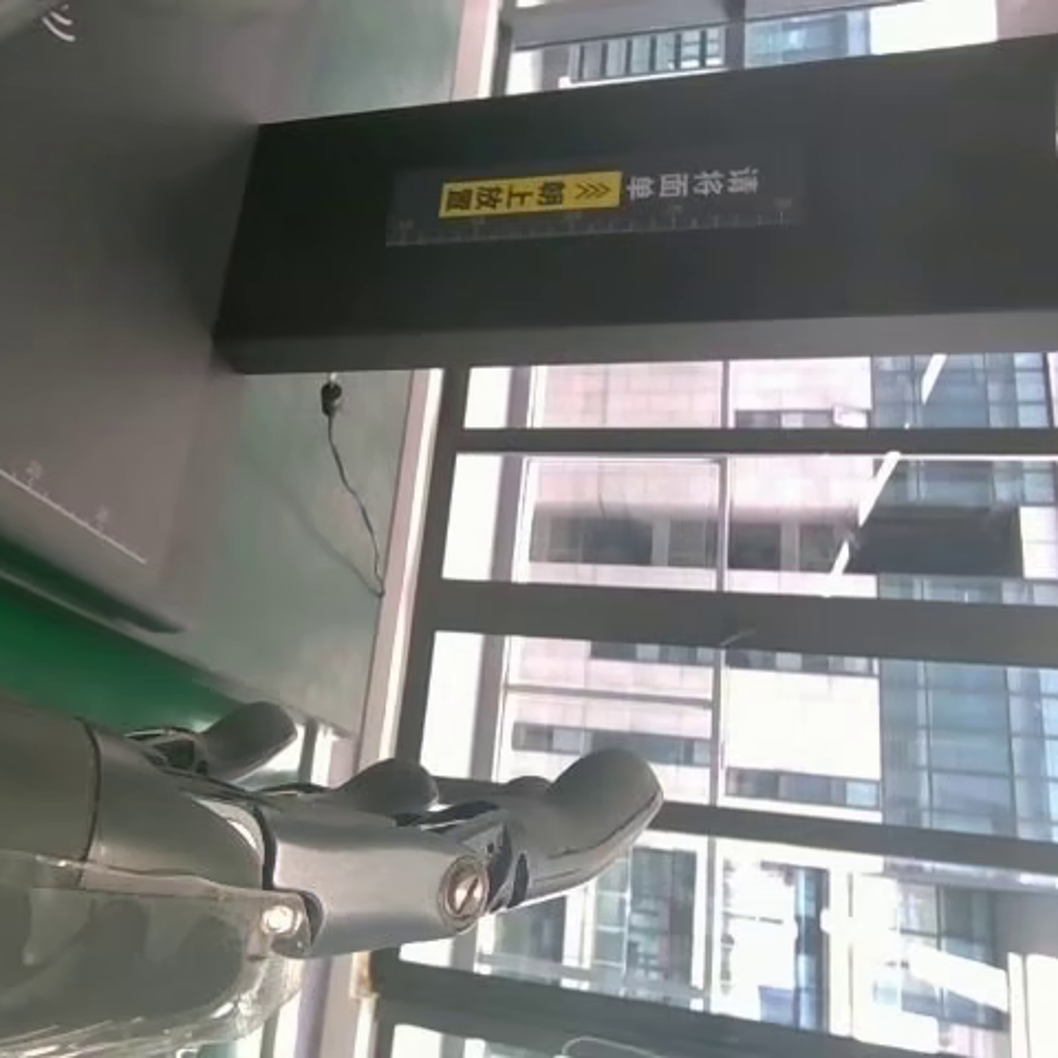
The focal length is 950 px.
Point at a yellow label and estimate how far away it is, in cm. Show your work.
Pixel: (556, 192)
Edges: (440, 200), (621, 189)
Size in the image = √((621 − 440)² + (200 − 189)²) = 181 px
Real size ≈ 9.1 cm
Distance from the camera = focal length × real size ÷ size in the image = 950 × 9.1 ÷ 181 = 47.8 cm
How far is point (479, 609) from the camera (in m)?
3.608
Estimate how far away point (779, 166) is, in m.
0.437
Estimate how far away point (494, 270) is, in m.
0.467
